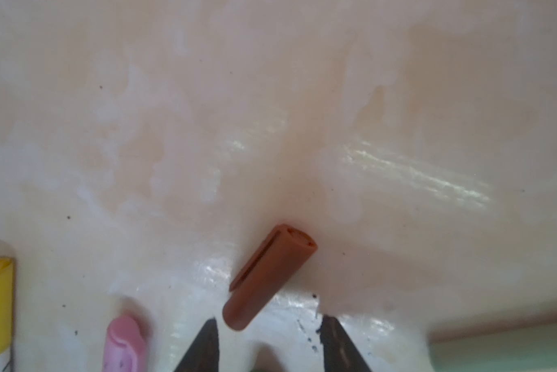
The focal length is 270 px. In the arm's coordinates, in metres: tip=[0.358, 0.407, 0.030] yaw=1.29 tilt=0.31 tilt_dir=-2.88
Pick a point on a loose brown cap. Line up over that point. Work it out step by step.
Loose brown cap: at (270, 275)
Spot straight below the gripper: (271, 310)
Offset right in the image ~ 0.001 m
Offset up in the image ~ 0.020 m
Image right, in the arm's axes = (cos(yaw), sin(yaw)) = (cos(1.29), sin(1.29)) = (0.277, 0.961)
Image up, in the arm's axes = (-sin(yaw), cos(yaw)) = (-0.961, 0.277)
Move = offset right * image right + offset up * image up = 0.001 * (0.277, 0.961) + 0.020 * (-0.961, 0.277) = (-0.019, 0.007) m
New position = tip + move = (0.358, 0.407) + (-0.019, 0.007) = (0.339, 0.414) m
Distance to move = sqrt((-0.019)**2 + 0.007**2) = 0.02025 m
Lined up already (within 0.02 m)? 0.02025 >= 0.02, so no
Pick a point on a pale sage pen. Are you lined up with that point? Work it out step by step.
Pale sage pen: at (543, 346)
Spot straight below the gripper: (271, 310)
Offset right in the image ~ 0.087 m
Offset up in the image ~ 0.002 m
Image right, in the arm's axes = (cos(yaw), sin(yaw)) = (cos(1.29), sin(1.29)) = (0.277, 0.961)
Image up, in the arm's axes = (-sin(yaw), cos(yaw)) = (-0.961, 0.277)
Move = offset right * image right + offset up * image up = 0.087 * (0.277, 0.961) + 0.002 * (-0.961, 0.277) = (0.022, 0.084) m
New position = tip + move = (0.358, 0.407) + (0.022, 0.084) = (0.380, 0.491) m
Distance to move = sqrt(0.022**2 + 0.084**2) = 0.087 m
Lined up (within 0.02 m)? 0.087 >= 0.02, so no
